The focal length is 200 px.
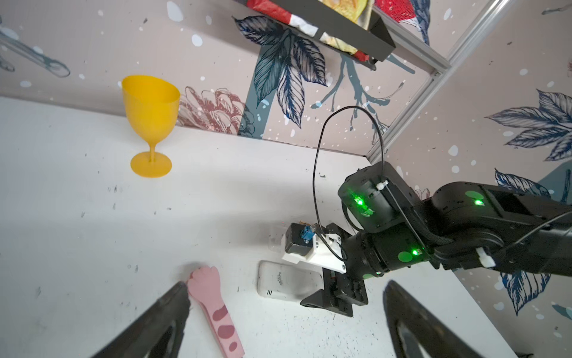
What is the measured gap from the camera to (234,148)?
58.7 centimetres

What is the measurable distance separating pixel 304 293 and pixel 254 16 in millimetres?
581

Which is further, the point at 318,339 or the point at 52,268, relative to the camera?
the point at 318,339

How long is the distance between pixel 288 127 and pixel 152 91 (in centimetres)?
44.5

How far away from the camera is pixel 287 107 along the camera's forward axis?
2.213 feet

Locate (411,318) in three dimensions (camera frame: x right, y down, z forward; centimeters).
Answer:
(4.7, 5.0, 7.4)

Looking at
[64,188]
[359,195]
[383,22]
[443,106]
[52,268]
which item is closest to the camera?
[359,195]

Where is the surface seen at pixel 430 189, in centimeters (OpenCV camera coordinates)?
(54.8, 5.4, 75.7)

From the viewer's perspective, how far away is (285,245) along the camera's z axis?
0.883ft

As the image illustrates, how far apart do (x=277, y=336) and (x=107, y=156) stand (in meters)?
0.45

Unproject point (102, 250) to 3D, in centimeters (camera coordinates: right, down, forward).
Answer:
(-27.5, 10.7, 30.1)

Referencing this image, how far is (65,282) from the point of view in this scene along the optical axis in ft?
0.86

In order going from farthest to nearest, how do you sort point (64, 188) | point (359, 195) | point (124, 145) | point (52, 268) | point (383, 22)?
point (383, 22), point (124, 145), point (64, 188), point (52, 268), point (359, 195)

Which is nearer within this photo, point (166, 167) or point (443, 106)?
point (166, 167)

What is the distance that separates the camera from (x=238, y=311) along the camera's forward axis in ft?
1.06

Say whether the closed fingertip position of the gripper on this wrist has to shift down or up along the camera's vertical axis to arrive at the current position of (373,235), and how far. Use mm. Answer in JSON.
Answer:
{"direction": "down", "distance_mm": 25}

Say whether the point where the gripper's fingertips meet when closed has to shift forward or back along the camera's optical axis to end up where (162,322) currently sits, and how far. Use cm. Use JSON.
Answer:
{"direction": "back", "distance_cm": 2.0}

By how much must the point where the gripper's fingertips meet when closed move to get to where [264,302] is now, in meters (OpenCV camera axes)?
(-0.035, 0.156, 0.254)

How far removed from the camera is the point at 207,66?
52.0 centimetres

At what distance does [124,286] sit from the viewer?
285mm

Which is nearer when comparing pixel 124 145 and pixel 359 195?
pixel 359 195

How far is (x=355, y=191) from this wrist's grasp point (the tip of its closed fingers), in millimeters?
173

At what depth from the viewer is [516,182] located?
0.56 meters

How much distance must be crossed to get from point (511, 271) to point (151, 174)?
1.818 ft

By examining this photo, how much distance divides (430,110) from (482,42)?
0.22 m

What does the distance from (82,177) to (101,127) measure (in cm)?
14.1

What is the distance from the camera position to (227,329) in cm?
27.5
